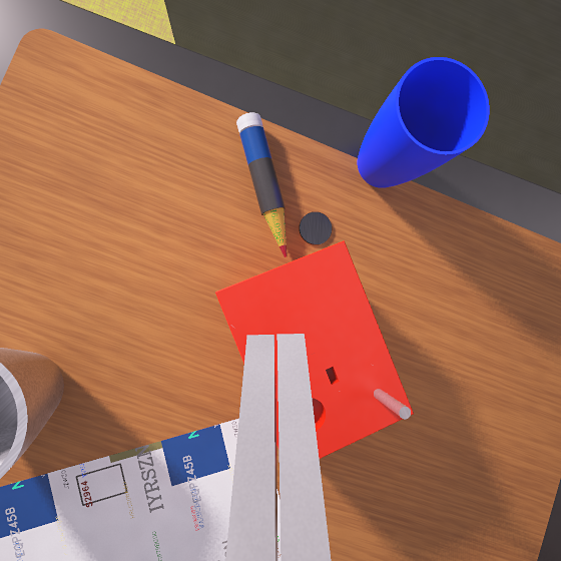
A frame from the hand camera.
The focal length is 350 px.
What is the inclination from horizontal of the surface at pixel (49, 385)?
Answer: 77°
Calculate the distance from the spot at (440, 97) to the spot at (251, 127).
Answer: 109 mm
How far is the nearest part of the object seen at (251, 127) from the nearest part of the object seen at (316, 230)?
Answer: 11 mm
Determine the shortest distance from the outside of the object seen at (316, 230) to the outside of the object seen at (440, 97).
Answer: 36 mm
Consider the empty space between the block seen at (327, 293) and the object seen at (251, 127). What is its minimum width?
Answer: 6 mm
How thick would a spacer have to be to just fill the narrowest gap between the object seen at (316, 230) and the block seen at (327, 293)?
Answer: 6 mm
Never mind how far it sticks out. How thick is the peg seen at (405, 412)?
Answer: 5 mm
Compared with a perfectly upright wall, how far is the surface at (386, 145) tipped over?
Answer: 2°
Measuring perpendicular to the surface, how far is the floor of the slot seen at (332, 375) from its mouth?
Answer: 7 mm
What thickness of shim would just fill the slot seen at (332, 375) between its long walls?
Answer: 4 mm
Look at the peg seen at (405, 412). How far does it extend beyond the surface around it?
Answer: 28 mm
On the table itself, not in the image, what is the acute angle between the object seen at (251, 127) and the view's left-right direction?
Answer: 75°
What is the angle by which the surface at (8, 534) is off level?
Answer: 0°
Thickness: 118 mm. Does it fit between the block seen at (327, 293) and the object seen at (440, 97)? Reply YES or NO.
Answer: NO
